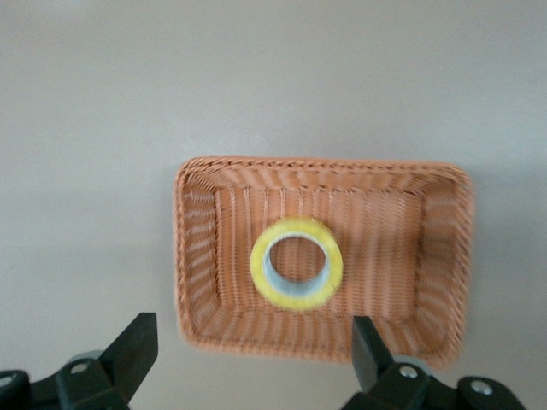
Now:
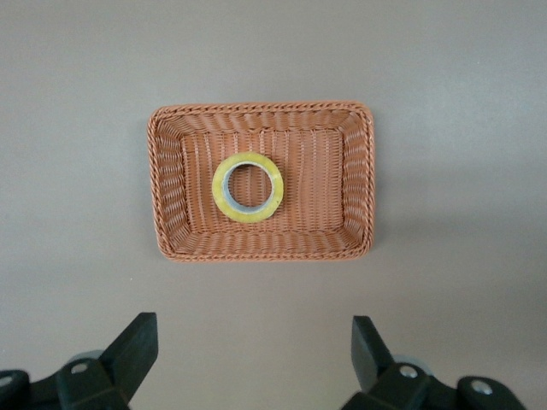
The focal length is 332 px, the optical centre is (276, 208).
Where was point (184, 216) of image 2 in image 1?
[212, 287]
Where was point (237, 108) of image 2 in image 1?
[289, 165]
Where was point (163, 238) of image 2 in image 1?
[186, 318]
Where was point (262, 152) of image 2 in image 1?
[316, 215]
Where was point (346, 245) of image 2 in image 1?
[419, 346]
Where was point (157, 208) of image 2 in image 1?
[181, 281]
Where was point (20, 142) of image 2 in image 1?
[32, 183]
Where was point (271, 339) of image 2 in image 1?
out of view
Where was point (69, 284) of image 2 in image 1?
[74, 350]
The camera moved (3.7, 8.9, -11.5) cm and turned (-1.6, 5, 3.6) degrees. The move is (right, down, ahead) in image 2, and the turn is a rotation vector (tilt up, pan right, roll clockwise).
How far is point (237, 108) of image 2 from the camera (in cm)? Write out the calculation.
Match in image 1: (289, 165)
Lens distortion: small
Without the rotation = (289, 165) rotated by (1.6, -5, -3.6) degrees = (257, 156)
Shift in y = 156 - 108 = 48 px
Pixels from centre = 156 - 208 = -52 px
Depth = (focal length * move down - pixels from centre * move ahead) / shift = (332 * 8.9 - (-52) * (-11.5)) / 48 = (2954.8 - 598) / 48 = 2356.8 / 48 = 49.1 cm
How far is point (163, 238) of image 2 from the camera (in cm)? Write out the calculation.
Match in image 1: (186, 318)
Lens distortion: small
Without the rotation = (186, 318) rotated by (1.6, -5, -3.6) degrees = (162, 317)
Shift in y = 317 - 238 = 79 px
Pixels from centre = 317 - 208 = 109 px
Depth = (focal length * move down - pixels from centre * move ahead) / shift = (332 * 8.9 - 109 * (-11.5)) / 79 = (2954.8 - (-1253.5)) / 79 = 4208.3 / 79 = 53.3 cm
